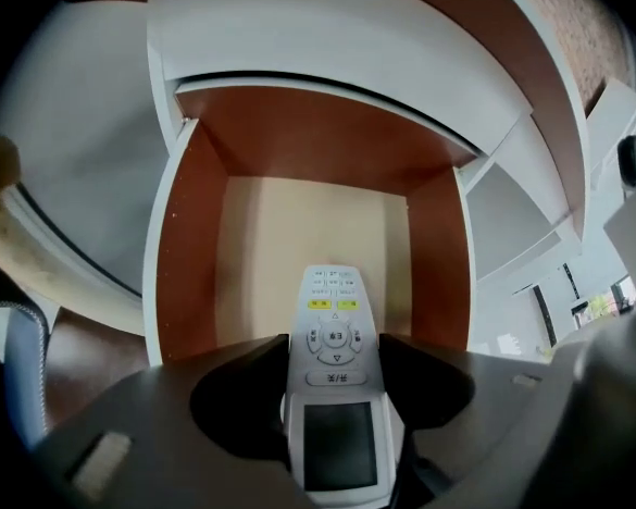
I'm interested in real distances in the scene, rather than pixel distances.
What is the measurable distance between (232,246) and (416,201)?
0.261m

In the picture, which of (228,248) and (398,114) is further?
(228,248)

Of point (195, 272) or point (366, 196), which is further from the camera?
point (366, 196)

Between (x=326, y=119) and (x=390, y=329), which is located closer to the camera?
(x=326, y=119)

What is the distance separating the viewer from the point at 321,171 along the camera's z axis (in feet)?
0.652

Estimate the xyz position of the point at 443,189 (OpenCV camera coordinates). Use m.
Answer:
(0.159, -0.085, 0.171)

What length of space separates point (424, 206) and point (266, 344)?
24.6 centimetres

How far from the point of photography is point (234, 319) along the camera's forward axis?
0.178 meters

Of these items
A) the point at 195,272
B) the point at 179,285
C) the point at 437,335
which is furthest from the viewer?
the point at 437,335

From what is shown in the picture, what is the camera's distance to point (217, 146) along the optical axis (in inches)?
6.00

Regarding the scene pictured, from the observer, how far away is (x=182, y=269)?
0.385 feet

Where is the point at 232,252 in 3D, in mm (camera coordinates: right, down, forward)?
(-102, -2, 187)

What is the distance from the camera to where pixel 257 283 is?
188mm

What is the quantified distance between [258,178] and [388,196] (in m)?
0.184

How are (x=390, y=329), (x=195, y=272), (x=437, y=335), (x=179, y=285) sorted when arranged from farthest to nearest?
1. (x=390, y=329)
2. (x=437, y=335)
3. (x=195, y=272)
4. (x=179, y=285)

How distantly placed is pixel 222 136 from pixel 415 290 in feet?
1.011

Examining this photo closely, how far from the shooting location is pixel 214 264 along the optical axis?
17.9 centimetres

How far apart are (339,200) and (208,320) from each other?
0.215 m

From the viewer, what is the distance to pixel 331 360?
77mm

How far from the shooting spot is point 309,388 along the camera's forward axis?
67mm

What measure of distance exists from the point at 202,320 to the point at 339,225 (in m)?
0.193

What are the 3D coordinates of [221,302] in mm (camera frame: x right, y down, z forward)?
(-116, 57, 179)

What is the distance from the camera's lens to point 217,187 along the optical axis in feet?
0.557
